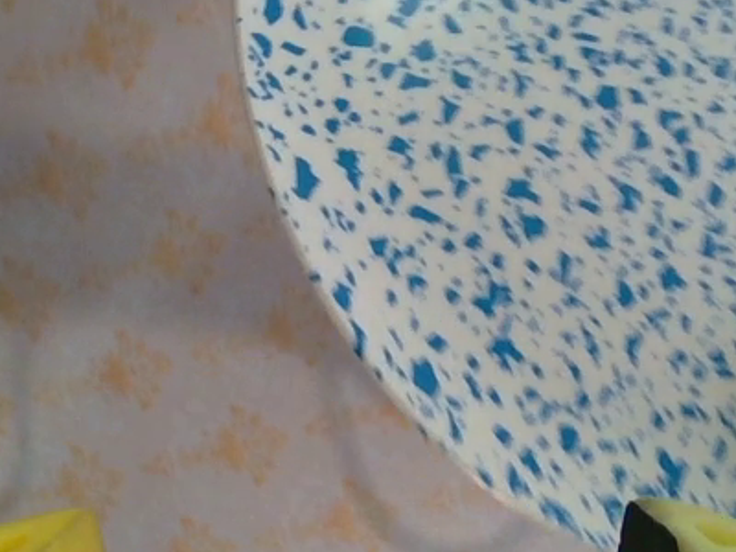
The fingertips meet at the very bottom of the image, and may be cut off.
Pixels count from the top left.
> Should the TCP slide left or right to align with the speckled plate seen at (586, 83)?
I'm going with right.
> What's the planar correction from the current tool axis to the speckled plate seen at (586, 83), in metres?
Shift 0.054 m right and 0.035 m up.
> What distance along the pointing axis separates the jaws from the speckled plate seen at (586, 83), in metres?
0.115 m more.
